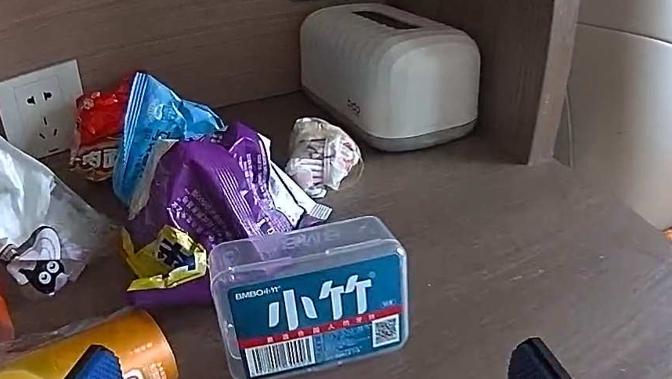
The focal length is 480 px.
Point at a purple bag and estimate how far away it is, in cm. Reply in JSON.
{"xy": [209, 188], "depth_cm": 23.5}
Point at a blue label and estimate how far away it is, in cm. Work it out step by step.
Location: (309, 319)
Endpoints: (236, 335), (401, 301)
Size in pixels = √((401 − 236)² + (335 − 301)²) = 168 px
Actual size ≈ 7.3 cm
Depth = focal length × actual size / size in pixels = 480 × 7.3 / 168 = 20.9 cm
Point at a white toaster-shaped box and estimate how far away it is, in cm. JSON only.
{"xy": [396, 75], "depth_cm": 33.9}
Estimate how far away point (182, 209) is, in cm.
23.5
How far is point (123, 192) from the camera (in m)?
0.293
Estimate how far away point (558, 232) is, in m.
0.294
